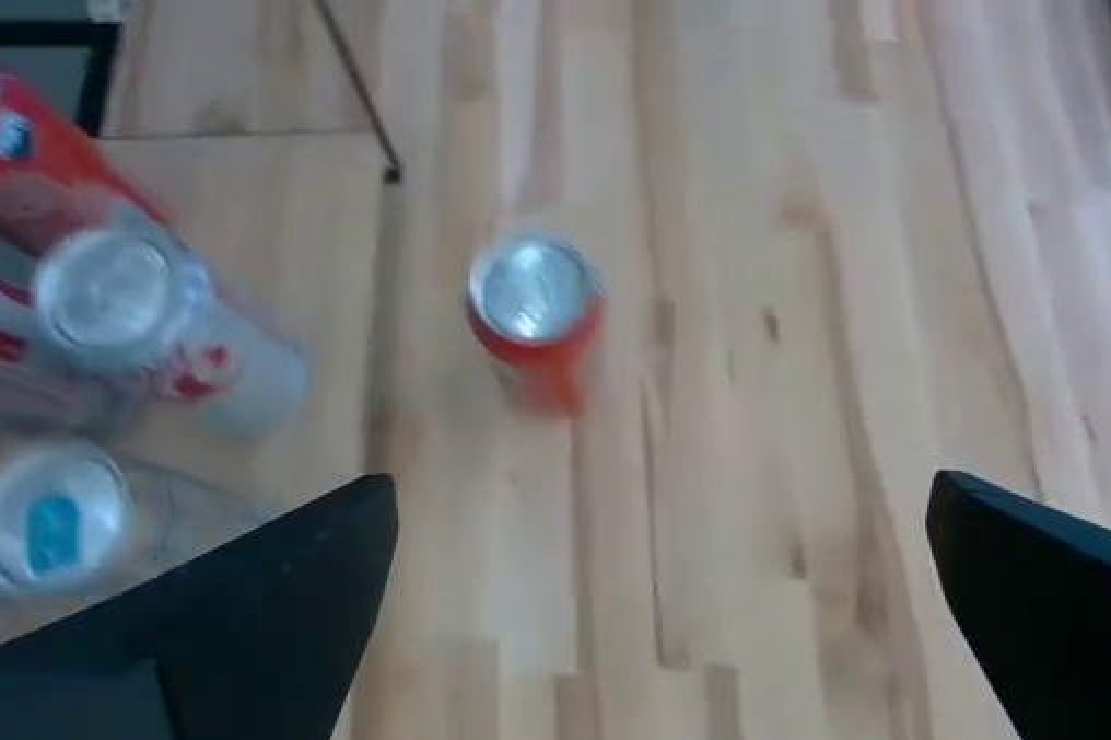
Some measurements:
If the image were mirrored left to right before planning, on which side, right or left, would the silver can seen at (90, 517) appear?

right

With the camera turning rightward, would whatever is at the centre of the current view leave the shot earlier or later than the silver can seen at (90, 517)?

later

